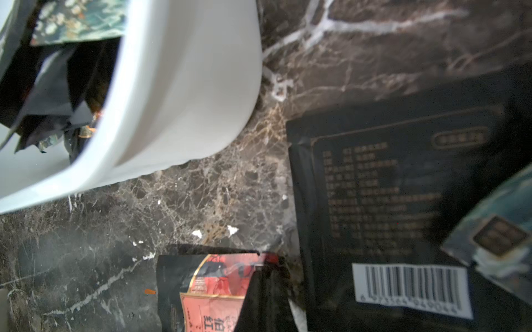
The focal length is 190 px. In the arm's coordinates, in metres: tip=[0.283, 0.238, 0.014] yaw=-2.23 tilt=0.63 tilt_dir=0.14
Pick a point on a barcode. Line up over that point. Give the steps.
Barcode: pixel (431, 288)
Going straight down, the gripper lands at: (266, 274)
Gap right in the image ~ 0.065 m
Gap up in the image ~ 0.014 m (measured in the arm's xy plane; from this camera angle, the point appears below the landing spot)
Image right, in the arm's axes = (cos(yaw), sin(yaw)) = (cos(-2.23), sin(-2.23)) = (-0.612, -0.790)
Image up, in the arm's axes = (-sin(yaw), cos(yaw)) = (0.790, -0.612)
Move = gap right * image right + gap up * image up = 0.065 * (-0.612, -0.790) + 0.014 * (0.790, -0.612) = (-0.029, -0.060) m
New position = tip + move = (0.283, 0.238) + (-0.029, -0.060) = (0.254, 0.178) m
Length of the move = sqrt((-0.029)**2 + (-0.060)**2) = 0.067 m
Lined up already (within 0.02 m)? 0.067 >= 0.02, so no
